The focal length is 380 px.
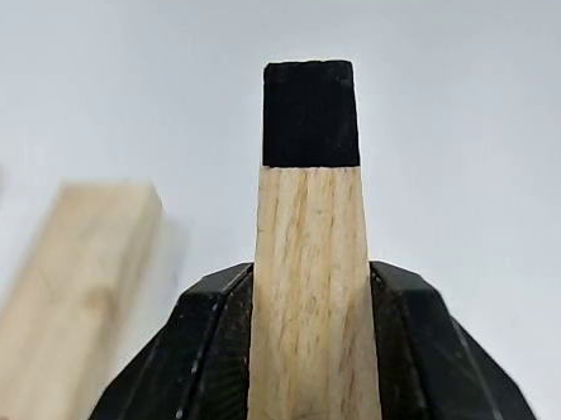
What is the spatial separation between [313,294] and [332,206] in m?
0.023

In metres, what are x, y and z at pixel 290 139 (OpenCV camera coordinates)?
(0.003, -0.019, 0.109)

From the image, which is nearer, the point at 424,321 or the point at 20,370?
the point at 424,321

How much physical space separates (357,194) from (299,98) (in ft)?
0.123

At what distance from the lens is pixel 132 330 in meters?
0.155

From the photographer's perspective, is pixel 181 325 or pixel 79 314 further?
pixel 79 314

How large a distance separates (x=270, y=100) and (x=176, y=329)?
0.240ft

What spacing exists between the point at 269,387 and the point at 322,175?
0.177 feet

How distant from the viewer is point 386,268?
0.292 feet

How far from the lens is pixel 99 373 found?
0.134 m

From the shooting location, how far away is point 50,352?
13.2 cm

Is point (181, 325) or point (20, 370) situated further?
point (20, 370)

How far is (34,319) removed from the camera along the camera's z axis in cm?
14.0

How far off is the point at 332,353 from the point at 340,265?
2.1 cm

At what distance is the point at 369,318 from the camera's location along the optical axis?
0.278ft

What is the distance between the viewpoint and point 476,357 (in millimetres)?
67

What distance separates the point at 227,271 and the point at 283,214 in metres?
0.020

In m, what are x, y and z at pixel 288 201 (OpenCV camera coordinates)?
(0.002, -0.002, 0.099)

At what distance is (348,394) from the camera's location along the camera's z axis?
0.255 feet

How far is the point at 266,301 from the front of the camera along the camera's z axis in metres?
0.088

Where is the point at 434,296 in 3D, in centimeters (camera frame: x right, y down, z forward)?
(3.2, 1.8, 7.7)
